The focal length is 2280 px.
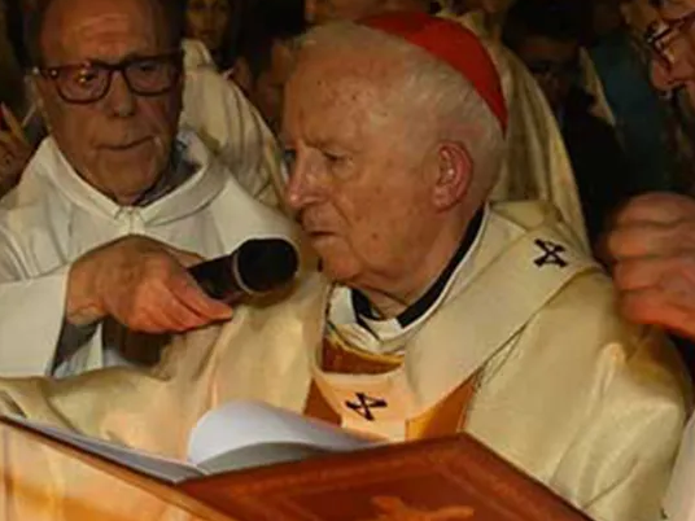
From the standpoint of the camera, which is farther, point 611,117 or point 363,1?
point 611,117

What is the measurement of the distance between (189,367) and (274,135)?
176 cm

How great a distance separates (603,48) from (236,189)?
6.85ft

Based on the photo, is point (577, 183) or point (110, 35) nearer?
point (110, 35)

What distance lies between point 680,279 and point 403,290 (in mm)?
834

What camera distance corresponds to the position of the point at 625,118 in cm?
580

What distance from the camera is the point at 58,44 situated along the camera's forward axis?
3.95 m

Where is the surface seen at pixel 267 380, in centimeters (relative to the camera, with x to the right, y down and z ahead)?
(-12, 17, 331)

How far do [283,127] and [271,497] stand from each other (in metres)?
1.06

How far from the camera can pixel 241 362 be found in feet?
10.9

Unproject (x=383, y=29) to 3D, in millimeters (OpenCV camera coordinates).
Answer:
(48, -314, 3089)

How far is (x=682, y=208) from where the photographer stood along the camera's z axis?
7.85ft

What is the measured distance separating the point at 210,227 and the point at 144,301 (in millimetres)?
920

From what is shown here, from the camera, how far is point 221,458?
7.74ft

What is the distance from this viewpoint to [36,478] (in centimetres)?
316

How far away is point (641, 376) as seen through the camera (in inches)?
118

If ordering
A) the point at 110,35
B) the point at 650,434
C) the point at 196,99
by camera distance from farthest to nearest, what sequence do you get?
the point at 196,99 > the point at 110,35 > the point at 650,434

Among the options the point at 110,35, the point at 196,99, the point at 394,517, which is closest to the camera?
the point at 394,517

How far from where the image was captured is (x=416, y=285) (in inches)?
123

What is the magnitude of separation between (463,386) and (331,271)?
24 cm

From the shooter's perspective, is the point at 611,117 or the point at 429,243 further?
the point at 611,117

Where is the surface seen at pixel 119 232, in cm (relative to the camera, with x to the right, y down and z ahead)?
(-41, -5, 408)

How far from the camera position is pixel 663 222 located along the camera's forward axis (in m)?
2.37
